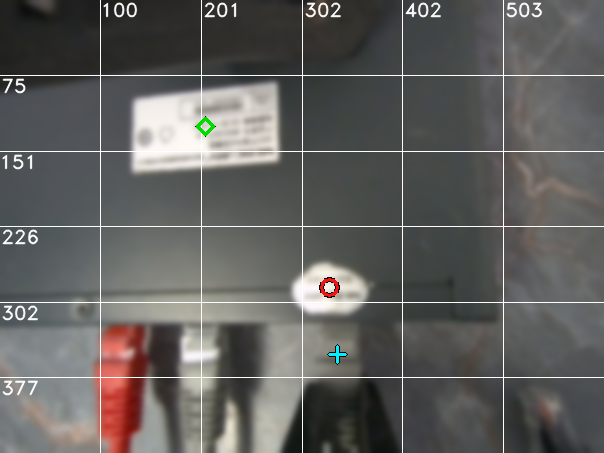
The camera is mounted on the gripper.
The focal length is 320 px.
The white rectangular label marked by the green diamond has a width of 1 inch.
